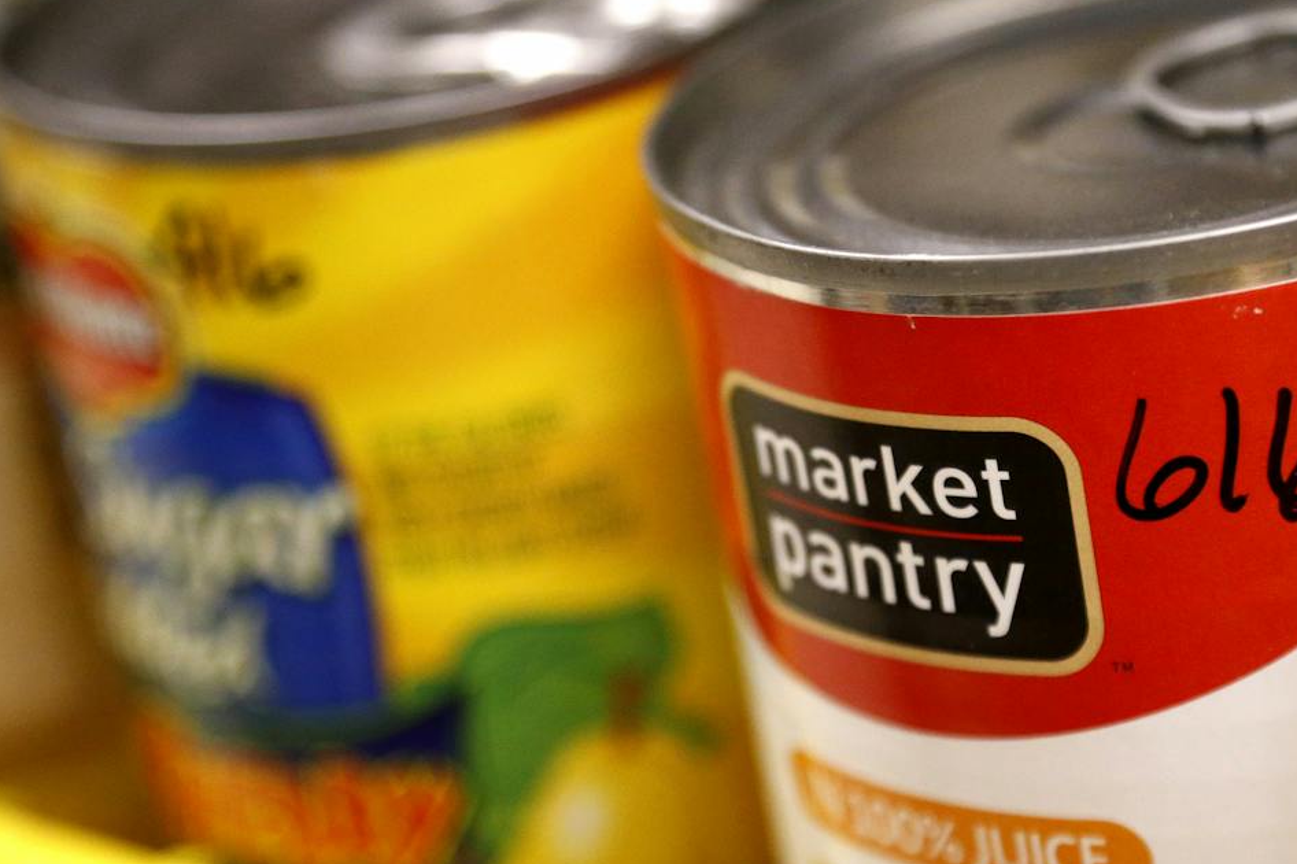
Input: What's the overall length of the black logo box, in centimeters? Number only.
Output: 2.9
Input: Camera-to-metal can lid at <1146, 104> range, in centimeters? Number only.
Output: 26.6
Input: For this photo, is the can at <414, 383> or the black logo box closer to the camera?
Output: black logo box
